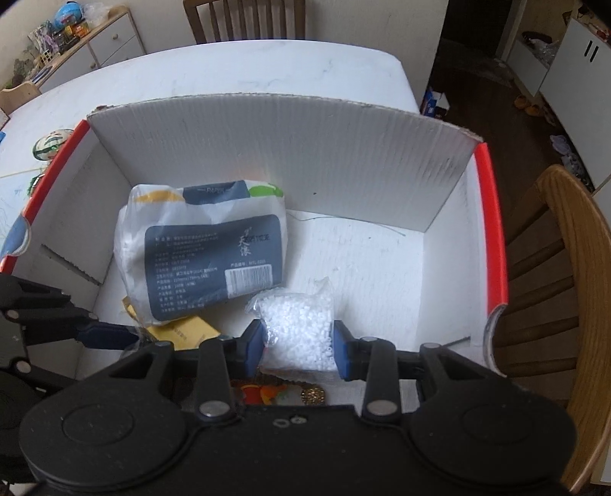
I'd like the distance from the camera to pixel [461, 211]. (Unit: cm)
Its depth is about 14.6 cm.
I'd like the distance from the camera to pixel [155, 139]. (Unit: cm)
Depth: 17.7 cm.
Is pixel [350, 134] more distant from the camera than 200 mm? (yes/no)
No
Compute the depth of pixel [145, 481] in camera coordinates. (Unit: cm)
Around 3.2 cm.
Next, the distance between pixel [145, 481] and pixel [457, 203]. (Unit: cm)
18.8 cm or so.
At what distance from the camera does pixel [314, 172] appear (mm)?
Close to 186 mm.
